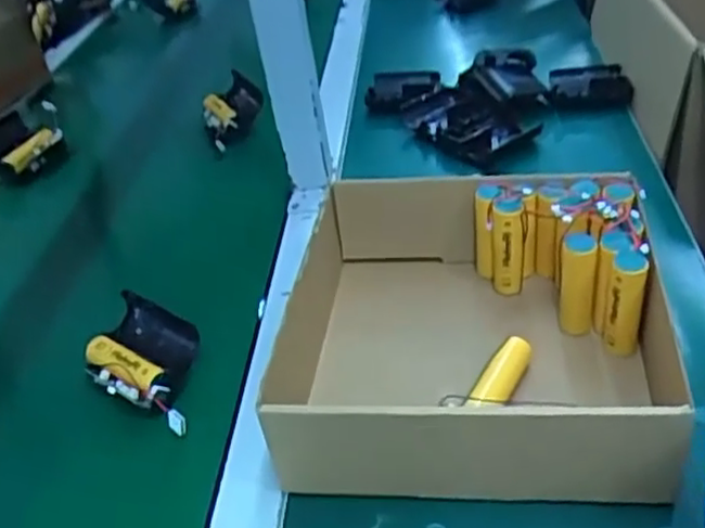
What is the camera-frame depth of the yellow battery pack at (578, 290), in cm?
51.1
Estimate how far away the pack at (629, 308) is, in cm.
49.4
